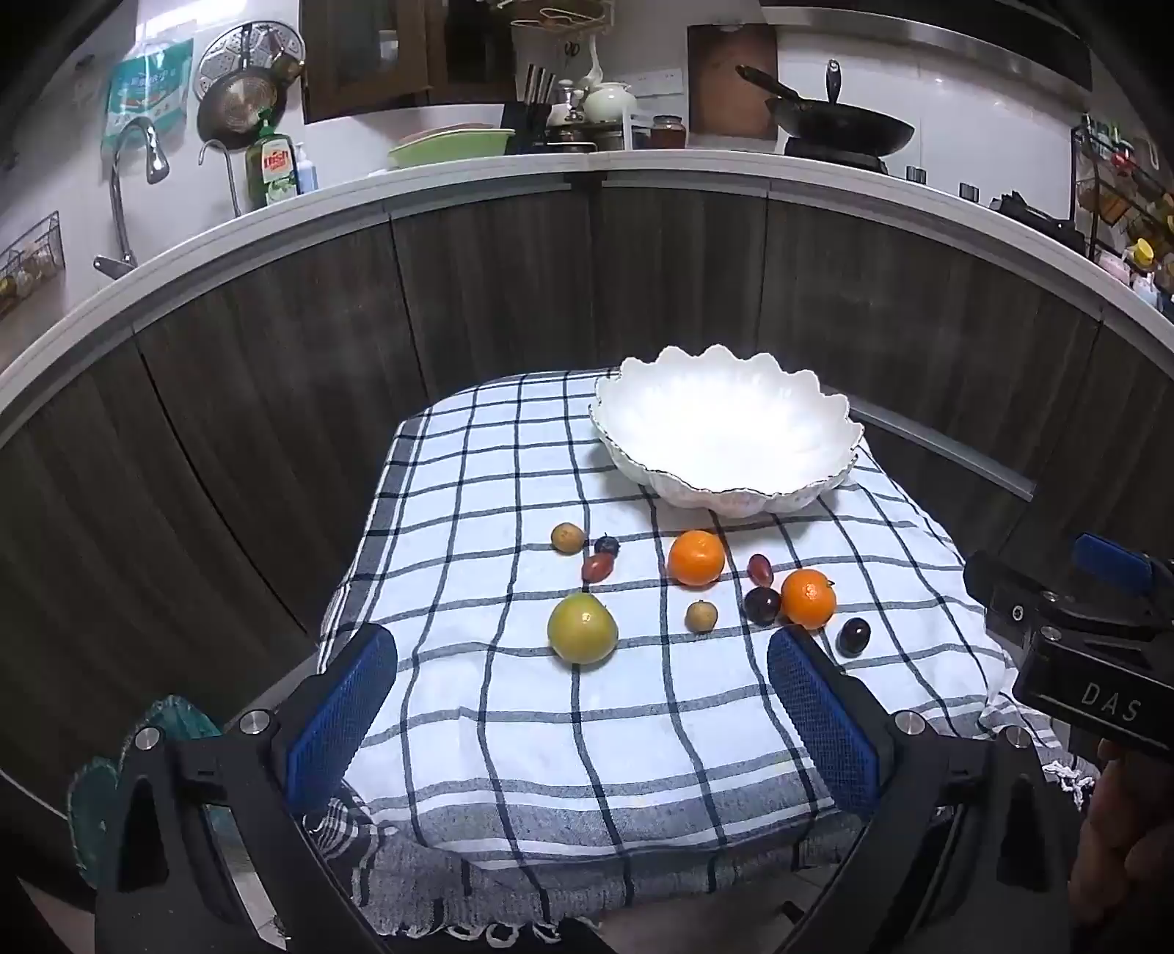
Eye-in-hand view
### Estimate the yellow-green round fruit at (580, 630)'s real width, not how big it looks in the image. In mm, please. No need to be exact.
~47 mm

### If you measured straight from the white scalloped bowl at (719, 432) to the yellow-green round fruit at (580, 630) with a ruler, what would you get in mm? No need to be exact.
~317 mm

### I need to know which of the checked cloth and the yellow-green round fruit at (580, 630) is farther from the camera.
the yellow-green round fruit

